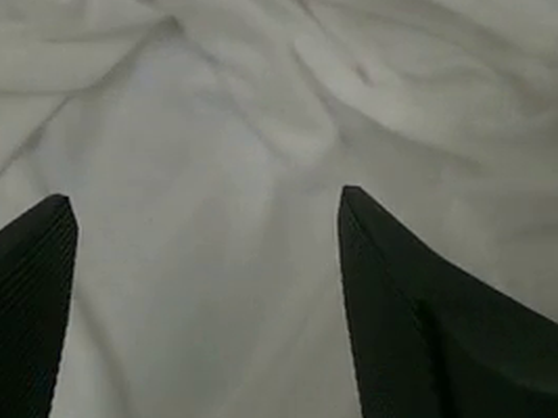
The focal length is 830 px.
Q1. Please tell me the depth of the surface at column 347, row 364 as seen from the camera. Give it in cm. Round it.
A1. Approx. 23 cm

Q2. What's the camera's distance to the surface at column 375, row 253 (cm)? Round it.
A2. Approx. 12 cm

Q3. Which is nearer to us in this shot, the surface at column 53, row 287 or the surface at column 122, row 291?
A3. The surface at column 53, row 287

